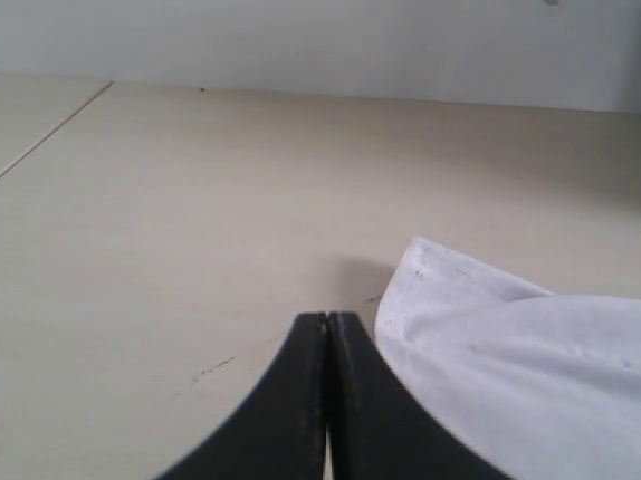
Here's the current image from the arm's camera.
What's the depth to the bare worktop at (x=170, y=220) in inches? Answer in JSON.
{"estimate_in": 18.1}
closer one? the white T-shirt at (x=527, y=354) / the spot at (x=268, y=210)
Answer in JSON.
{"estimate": "white T-shirt at (x=527, y=354)"}
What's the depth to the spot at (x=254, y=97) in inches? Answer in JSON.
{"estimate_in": 26.2}
